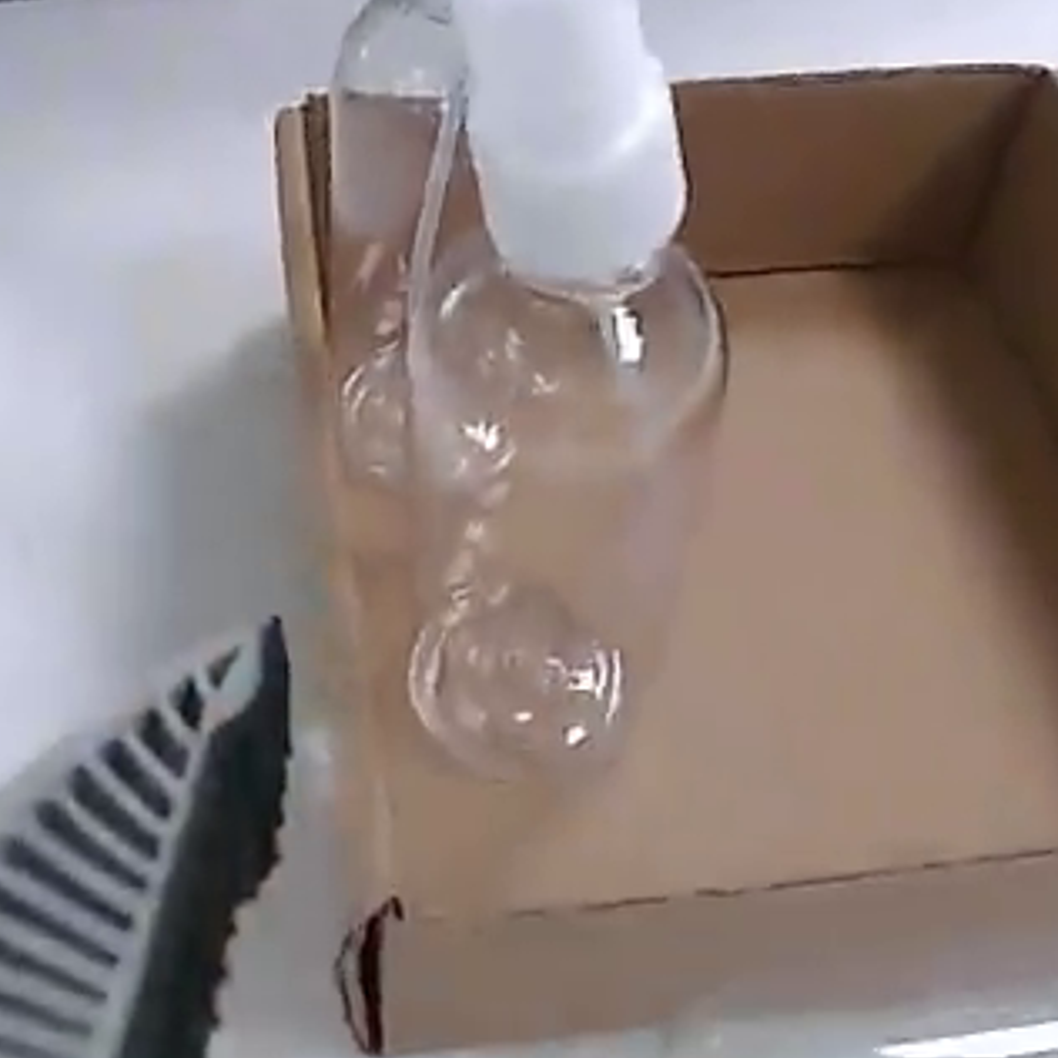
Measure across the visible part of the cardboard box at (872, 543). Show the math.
True size ~ 17.6 cm
Endpoints: (822, 81), (921, 996)
Size in the image = sqrt((921 - 822)**2 + (996 - 81)**2) = 920 px
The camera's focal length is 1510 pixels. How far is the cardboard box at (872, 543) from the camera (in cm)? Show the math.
Depth = focal length * true size / size in the image = 1510 * 17.6 / 920 = 28.9 cm
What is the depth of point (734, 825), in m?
0.260
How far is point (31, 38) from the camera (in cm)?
40.7
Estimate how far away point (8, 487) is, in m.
0.305
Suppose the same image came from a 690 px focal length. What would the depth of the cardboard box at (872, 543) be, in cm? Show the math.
Depth = focal length * true size / size in the image = 690 * 17.6 / 920 = 13.2 cm
